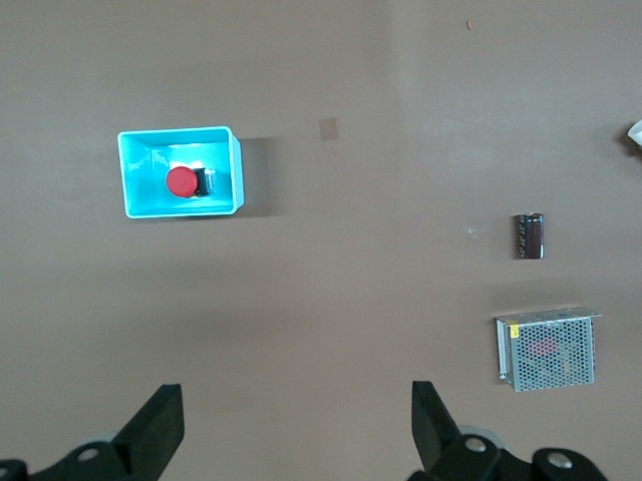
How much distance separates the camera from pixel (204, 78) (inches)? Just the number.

21.1

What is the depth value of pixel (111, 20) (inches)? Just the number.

20.8

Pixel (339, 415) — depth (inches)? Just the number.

23.3

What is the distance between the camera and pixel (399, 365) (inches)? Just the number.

22.8

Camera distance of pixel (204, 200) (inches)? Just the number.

21.9

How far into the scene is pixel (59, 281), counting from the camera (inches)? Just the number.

22.9

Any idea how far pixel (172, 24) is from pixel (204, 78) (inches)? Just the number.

3.3

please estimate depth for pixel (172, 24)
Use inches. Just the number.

20.7

